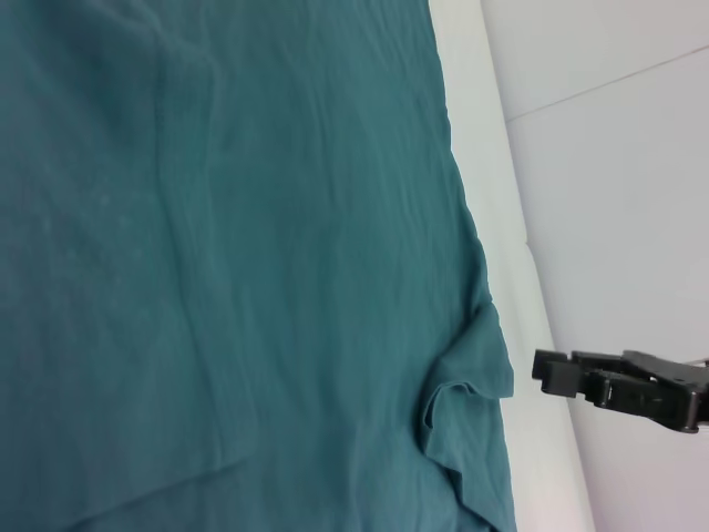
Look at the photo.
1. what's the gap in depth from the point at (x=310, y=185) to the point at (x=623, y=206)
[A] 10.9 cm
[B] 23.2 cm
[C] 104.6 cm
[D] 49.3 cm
D
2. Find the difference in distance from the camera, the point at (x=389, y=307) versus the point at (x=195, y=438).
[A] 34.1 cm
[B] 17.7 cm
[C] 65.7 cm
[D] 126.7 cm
B
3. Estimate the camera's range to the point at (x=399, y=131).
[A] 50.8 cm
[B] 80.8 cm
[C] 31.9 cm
A
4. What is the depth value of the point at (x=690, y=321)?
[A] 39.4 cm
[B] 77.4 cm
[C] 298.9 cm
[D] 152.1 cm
B
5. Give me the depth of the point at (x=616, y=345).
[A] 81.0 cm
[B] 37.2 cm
A
